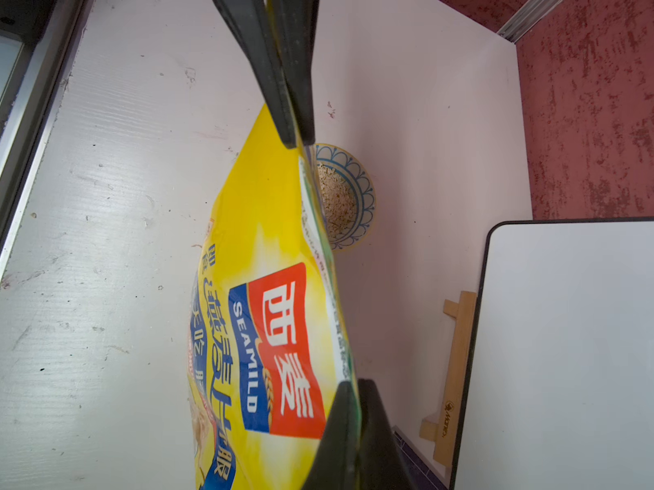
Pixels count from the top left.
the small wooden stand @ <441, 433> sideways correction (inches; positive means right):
+4.0
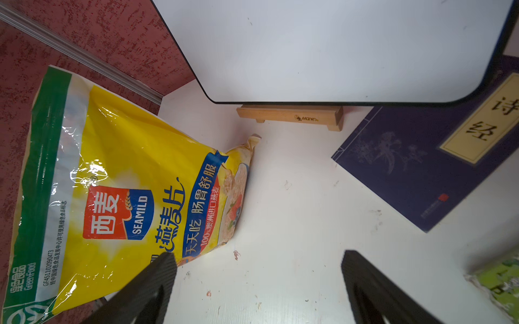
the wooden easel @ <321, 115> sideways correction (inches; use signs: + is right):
+3.4
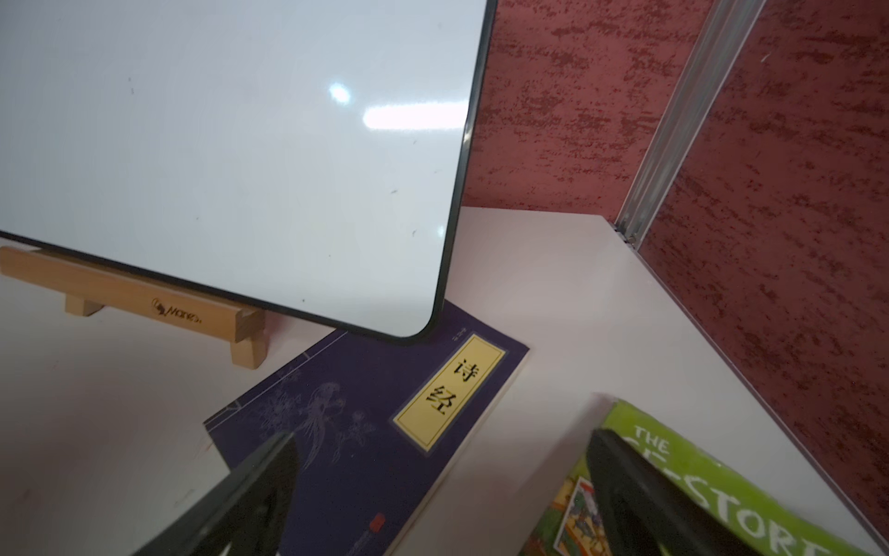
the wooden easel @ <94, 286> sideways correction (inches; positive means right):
-9.3
